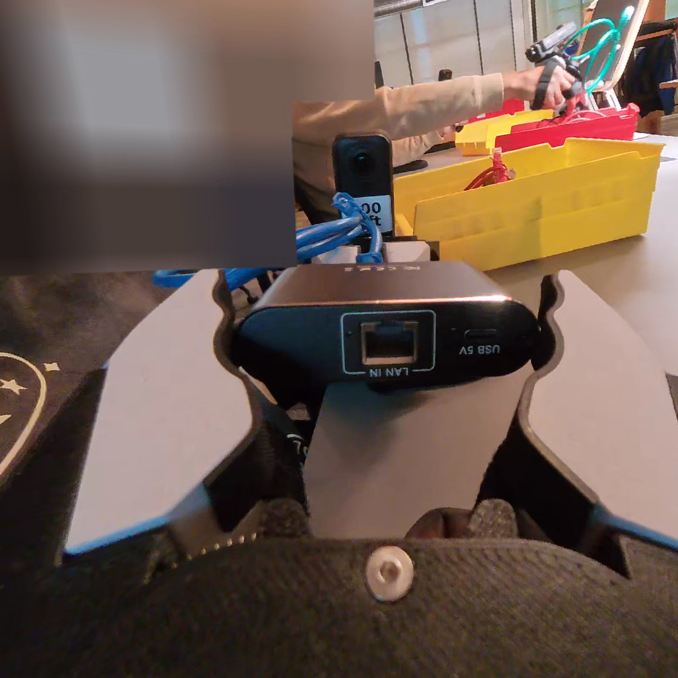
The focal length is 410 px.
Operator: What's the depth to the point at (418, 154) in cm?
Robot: 123.7 centimeters
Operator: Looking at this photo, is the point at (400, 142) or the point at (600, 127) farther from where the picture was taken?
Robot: The point at (400, 142)
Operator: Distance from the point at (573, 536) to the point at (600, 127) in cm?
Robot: 97.9 centimeters
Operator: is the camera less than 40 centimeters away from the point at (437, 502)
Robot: Yes
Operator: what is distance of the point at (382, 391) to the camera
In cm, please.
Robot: 33.1 centimeters
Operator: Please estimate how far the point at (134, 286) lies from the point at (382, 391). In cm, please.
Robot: 20.0 centimeters
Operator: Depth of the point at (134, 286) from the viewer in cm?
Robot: 31.9 centimeters
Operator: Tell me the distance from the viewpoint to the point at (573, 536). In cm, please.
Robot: 6.5 centimeters
